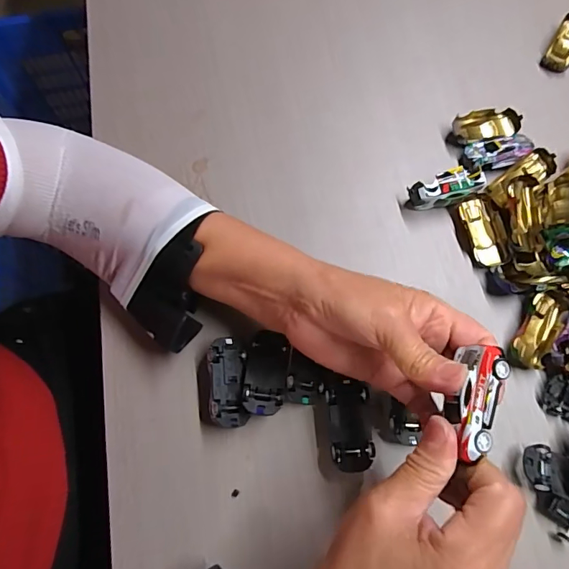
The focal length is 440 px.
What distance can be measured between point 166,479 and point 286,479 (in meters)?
0.09

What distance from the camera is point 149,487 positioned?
12.50 inches

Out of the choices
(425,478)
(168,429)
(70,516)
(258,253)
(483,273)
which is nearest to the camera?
(425,478)

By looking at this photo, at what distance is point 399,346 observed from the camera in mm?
246

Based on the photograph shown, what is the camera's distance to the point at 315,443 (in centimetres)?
32.8

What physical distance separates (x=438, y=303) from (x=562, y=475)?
0.17 metres

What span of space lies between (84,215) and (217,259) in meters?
0.11

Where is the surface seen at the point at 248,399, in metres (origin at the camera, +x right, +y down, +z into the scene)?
(-0.026, 0.082, 0.313)

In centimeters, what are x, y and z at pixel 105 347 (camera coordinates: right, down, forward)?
(-14.2, 5.0, 34.7)

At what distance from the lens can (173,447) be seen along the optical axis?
32.5 centimetres

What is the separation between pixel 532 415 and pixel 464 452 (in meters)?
0.15

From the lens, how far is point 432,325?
0.873ft

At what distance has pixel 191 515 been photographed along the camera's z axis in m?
0.31

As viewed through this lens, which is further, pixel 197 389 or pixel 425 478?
pixel 197 389

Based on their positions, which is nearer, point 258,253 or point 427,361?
point 427,361

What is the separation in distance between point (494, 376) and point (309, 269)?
122mm

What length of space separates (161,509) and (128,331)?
5.29 inches

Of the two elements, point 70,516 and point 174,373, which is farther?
point 70,516

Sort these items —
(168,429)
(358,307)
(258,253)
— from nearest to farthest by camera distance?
1. (358,307)
2. (258,253)
3. (168,429)

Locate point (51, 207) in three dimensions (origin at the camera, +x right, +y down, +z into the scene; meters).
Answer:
(-0.171, -0.056, 0.320)

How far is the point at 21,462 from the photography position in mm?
372

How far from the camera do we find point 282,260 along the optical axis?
0.29m

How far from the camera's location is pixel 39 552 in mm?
349
